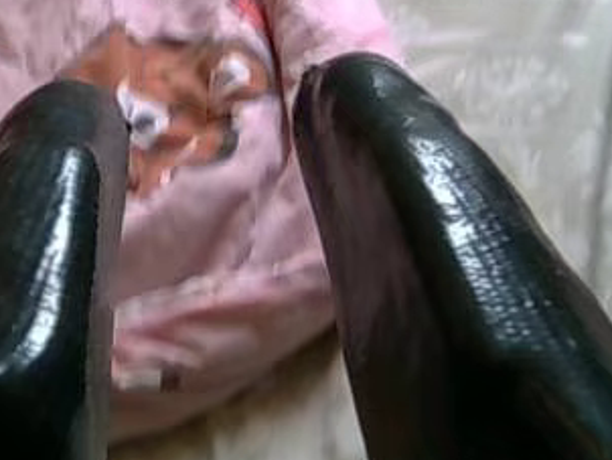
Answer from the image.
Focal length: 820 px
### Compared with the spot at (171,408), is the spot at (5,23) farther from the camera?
yes

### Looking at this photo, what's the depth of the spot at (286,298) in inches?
The spot at (286,298) sits about 18.0 inches away.

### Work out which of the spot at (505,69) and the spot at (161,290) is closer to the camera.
The closer one is the spot at (161,290).

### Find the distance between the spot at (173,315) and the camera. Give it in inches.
About 17.5 inches.

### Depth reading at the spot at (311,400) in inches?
Close to 18.2 inches.

